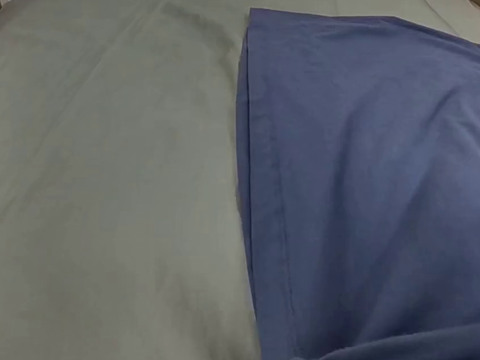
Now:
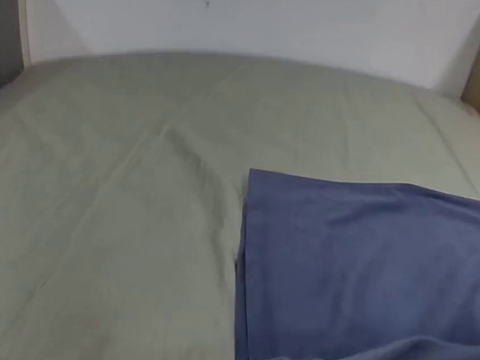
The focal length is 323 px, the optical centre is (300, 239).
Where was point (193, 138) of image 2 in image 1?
[188, 6]
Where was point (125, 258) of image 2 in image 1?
[140, 83]
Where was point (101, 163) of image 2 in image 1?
[104, 35]
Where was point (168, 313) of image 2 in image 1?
[186, 110]
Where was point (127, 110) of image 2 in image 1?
[119, 0]
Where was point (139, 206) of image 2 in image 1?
[147, 51]
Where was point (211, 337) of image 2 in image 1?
[228, 120]
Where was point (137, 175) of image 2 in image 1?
[141, 35]
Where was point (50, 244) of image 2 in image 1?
[65, 92]
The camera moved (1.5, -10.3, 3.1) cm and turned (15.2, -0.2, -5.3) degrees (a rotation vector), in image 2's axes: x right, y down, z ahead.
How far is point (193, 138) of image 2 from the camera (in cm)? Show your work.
In image 1: (188, 6)
Lens distortion: too large to triangulate
Estimated depth ~ 42.5 cm
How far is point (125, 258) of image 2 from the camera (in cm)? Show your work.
In image 1: (140, 83)
Lens distortion: too large to triangulate
Estimated depth ~ 25.7 cm
